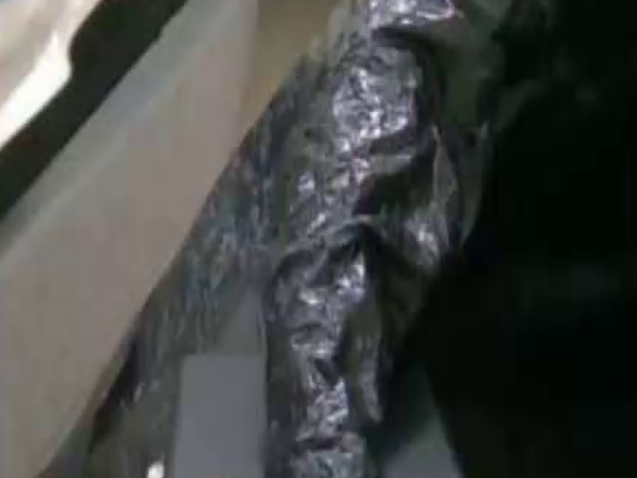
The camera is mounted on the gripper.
> From the camera's viewpoint, is the surface at (x=528, y=122) closer in than the black bin liner at pixel (x=394, y=177)?
A) No
B) Yes
A)
> The surface at (x=236, y=268) or the surface at (x=281, y=22), which one's closer?
A) the surface at (x=236, y=268)
B) the surface at (x=281, y=22)
A)
> From this vantage point, how far off is the surface at (x=421, y=16)?
A) 0.129 m
B) 0.040 m
C) 0.072 m
A)
> Please tell me the depth of the surface at (x=102, y=233) as seen from the camera.
A) 0.616 m
B) 0.312 m
A)
